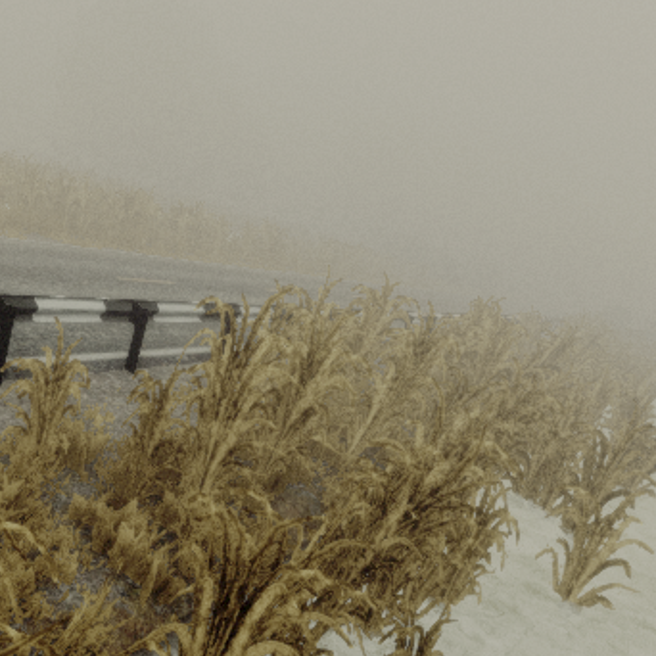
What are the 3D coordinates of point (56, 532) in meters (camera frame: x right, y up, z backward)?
(-1.93, -1.45, -4.07)

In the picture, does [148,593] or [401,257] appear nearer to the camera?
[148,593]

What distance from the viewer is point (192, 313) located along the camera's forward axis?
29.3 feet

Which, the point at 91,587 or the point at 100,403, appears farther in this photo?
the point at 100,403

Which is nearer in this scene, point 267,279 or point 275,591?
point 275,591

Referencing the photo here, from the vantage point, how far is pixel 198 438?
4894 mm

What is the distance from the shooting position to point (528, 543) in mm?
8367

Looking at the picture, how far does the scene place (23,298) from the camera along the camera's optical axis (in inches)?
251

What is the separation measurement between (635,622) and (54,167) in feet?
101

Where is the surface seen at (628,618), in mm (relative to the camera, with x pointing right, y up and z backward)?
(3274, -3256, -7346)

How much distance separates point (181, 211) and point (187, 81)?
34.4 metres

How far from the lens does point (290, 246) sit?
32.9 metres

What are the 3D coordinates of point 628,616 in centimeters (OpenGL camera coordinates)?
(329, -325, -739)

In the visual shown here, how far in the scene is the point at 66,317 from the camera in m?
6.95

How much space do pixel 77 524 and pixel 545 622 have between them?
4861 mm

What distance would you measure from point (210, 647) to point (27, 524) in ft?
5.65

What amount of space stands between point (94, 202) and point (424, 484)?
61.4 ft

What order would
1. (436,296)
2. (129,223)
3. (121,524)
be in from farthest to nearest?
1. (436,296)
2. (129,223)
3. (121,524)

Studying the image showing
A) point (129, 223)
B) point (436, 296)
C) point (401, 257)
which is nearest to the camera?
point (129, 223)

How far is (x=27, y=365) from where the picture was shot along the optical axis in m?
4.24

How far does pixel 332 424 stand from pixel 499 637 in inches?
124
